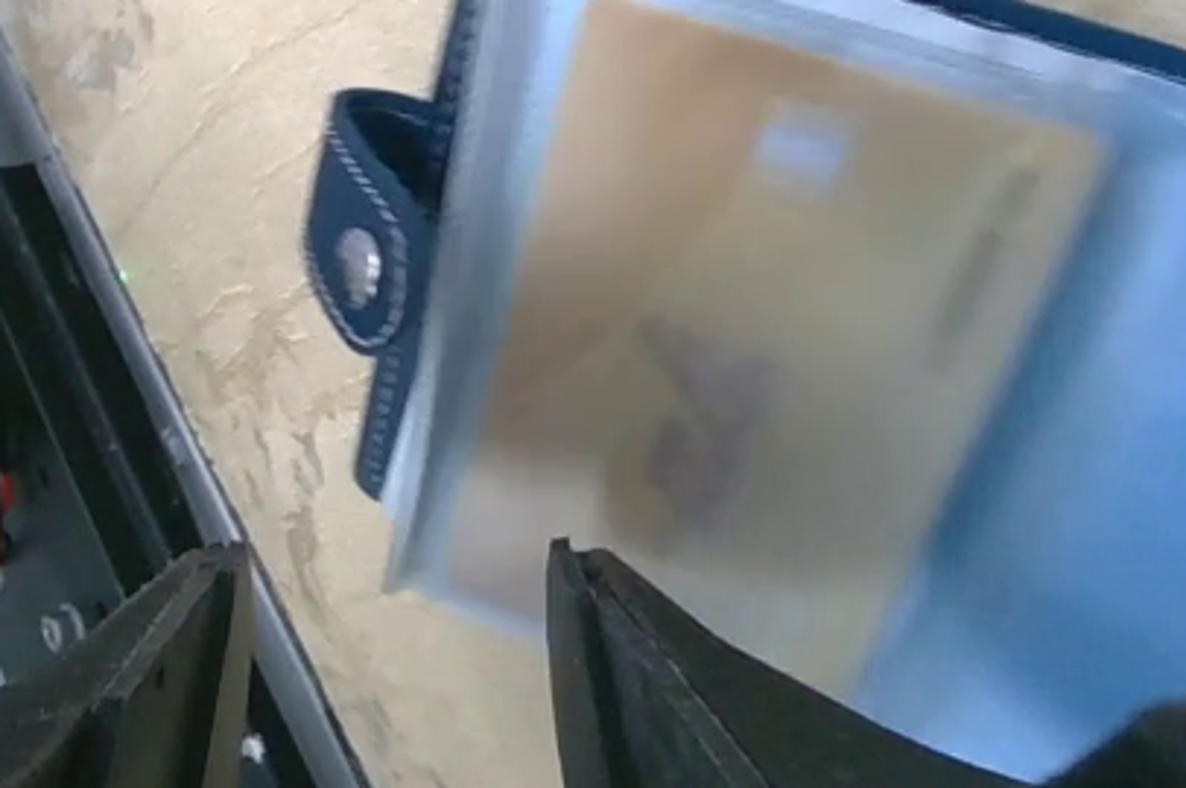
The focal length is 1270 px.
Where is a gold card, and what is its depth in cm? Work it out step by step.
Location: (801, 217)
Edges: (516, 286), (985, 419)
Size in pixels = √((985 − 516)² + (419 − 286)²) = 487 px
Actual size ≈ 5.6 cm
Depth = focal length × actual size ÷ size in pixels = 1270 × 5.6 ÷ 487 = 14.6 cm
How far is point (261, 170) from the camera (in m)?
0.255
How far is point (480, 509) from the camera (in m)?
0.174
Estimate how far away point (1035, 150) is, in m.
0.125
